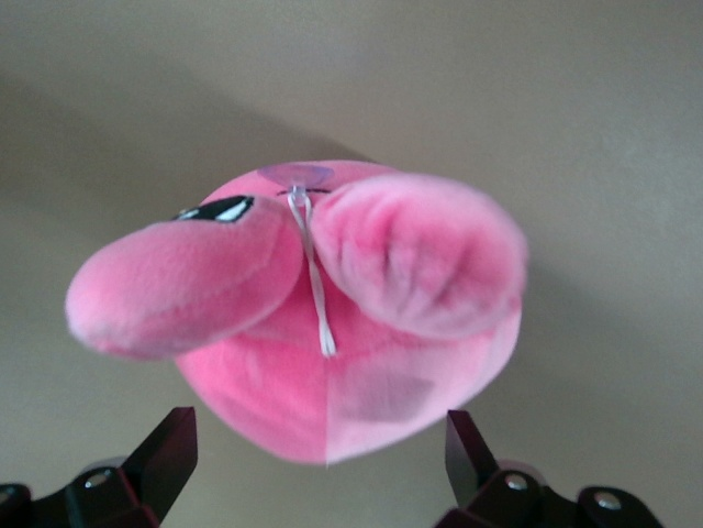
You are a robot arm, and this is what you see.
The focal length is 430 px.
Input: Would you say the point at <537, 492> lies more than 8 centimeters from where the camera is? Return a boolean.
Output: True
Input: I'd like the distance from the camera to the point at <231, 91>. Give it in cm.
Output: 25.3 centimeters.
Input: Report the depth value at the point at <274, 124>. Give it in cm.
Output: 25.8 centimeters.
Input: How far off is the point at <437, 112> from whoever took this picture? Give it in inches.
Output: 9.8 inches.
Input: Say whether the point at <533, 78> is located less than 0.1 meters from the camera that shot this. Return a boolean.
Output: False
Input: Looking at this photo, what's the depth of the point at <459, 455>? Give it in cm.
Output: 12.8 centimeters.
